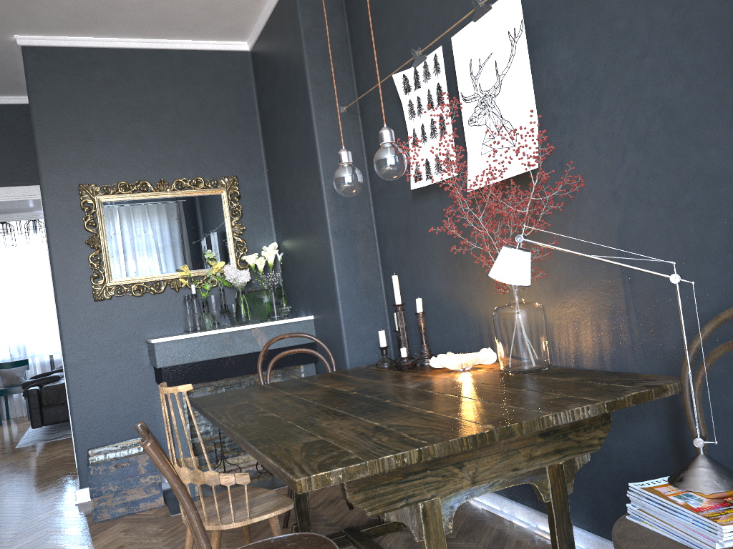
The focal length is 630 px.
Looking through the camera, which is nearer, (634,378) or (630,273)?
(634,378)

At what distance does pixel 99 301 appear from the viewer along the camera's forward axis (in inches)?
164

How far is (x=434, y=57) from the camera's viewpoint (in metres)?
2.75

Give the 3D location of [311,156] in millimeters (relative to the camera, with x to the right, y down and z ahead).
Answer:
(-328, -756, 3751)

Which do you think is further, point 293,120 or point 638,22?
point 293,120

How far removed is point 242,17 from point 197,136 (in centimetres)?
86

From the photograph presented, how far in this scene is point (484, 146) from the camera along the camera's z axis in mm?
2499

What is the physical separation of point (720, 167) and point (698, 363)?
0.56 metres

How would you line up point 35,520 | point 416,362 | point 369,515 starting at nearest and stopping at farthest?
point 369,515
point 416,362
point 35,520

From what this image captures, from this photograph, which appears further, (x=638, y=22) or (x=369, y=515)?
(x=638, y=22)

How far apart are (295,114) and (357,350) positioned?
1510 mm

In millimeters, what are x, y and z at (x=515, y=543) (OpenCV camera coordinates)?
(593, 1031, 2523)

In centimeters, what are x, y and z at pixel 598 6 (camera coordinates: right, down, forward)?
(73, -89, 201)

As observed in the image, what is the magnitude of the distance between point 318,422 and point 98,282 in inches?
112

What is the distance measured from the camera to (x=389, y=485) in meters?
1.52

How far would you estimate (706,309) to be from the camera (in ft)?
5.88

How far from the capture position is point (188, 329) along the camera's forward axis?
168 inches

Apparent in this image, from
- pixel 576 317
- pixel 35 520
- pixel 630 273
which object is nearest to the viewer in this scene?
pixel 630 273

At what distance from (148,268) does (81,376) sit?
0.81 m

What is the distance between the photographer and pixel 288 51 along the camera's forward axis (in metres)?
3.90

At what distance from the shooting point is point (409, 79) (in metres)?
2.98

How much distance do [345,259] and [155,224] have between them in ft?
4.85

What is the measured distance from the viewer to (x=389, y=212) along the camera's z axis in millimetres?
3561
